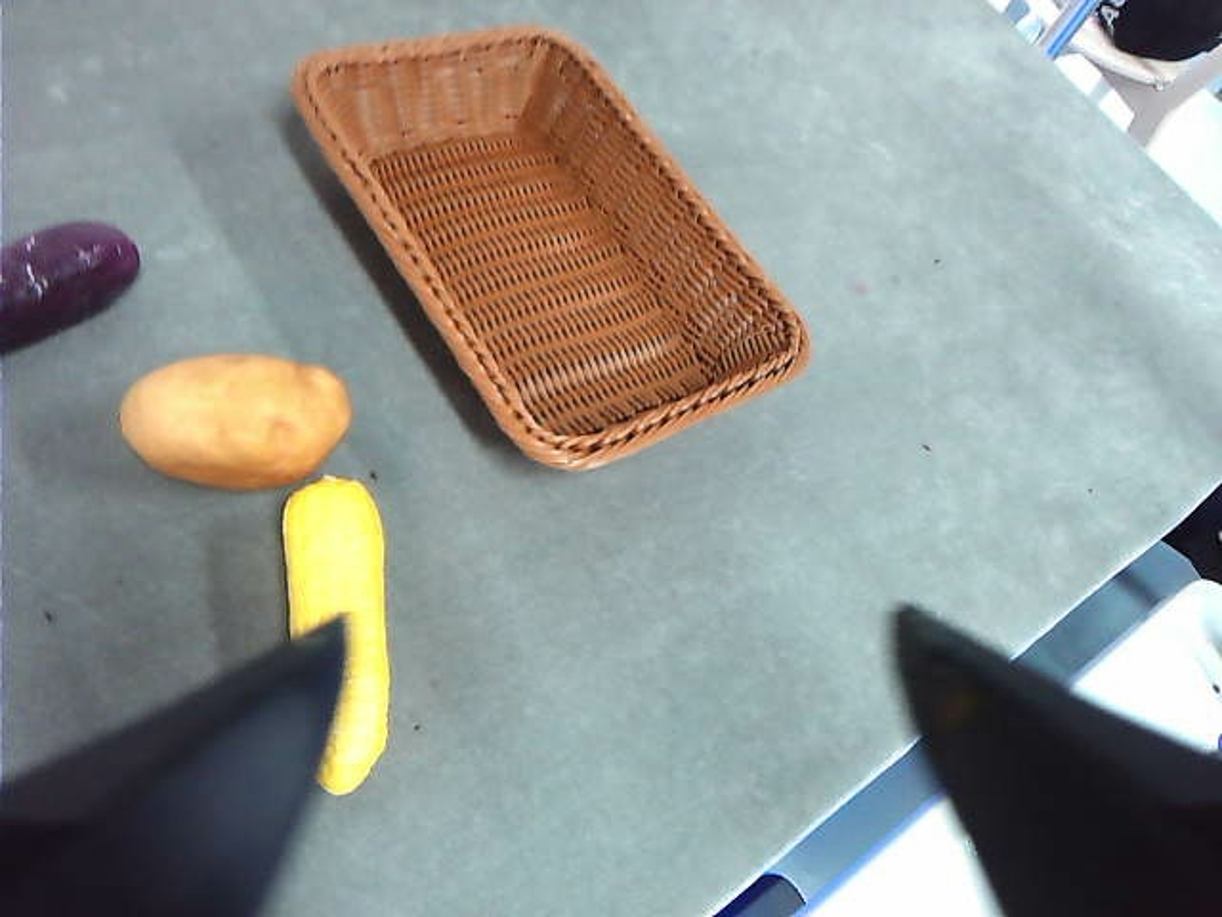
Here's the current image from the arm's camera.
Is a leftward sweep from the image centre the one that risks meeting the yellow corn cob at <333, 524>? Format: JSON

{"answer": "yes"}

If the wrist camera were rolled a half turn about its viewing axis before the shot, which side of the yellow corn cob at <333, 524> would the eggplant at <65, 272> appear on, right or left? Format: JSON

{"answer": "right"}

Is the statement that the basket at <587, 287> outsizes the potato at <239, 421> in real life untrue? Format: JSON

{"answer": "no"}

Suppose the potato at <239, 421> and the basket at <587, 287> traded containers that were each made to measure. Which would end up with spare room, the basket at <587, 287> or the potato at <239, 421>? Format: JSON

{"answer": "the potato"}

